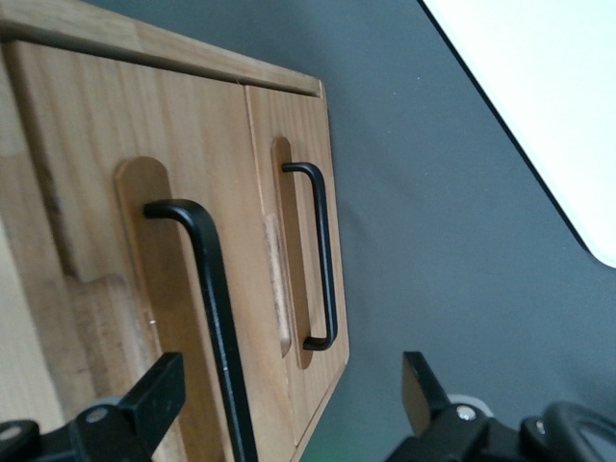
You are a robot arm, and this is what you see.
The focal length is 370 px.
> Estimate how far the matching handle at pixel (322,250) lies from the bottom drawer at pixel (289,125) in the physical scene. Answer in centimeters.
~11cm
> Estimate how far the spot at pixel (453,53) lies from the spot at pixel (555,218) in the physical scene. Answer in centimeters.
~19cm
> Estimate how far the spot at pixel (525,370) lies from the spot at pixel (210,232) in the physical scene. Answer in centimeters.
~40cm
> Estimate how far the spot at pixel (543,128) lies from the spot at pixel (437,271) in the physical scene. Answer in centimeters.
~17cm
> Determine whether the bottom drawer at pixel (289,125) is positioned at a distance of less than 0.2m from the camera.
no
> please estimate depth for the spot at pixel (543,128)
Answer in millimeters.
~336mm
